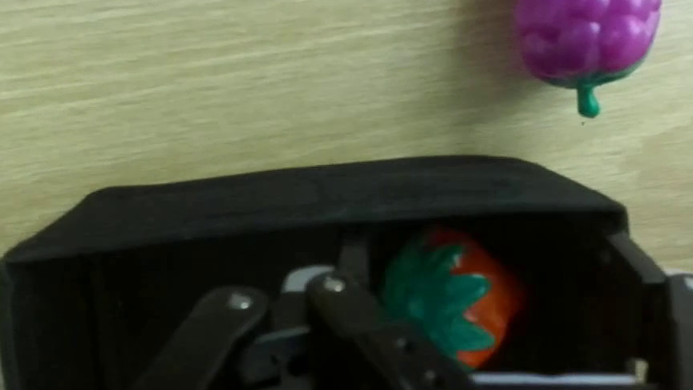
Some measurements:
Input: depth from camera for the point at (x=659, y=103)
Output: approx. 22.5cm
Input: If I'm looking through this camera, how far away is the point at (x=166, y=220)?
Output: approx. 17.0cm
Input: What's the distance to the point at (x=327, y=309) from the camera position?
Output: approx. 10.9cm
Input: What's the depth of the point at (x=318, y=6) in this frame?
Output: approx. 20.6cm
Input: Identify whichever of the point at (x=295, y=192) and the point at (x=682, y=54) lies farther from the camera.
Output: the point at (x=682, y=54)
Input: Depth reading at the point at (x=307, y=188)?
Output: approx. 19.2cm
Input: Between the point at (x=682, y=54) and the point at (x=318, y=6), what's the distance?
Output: approx. 14.1cm
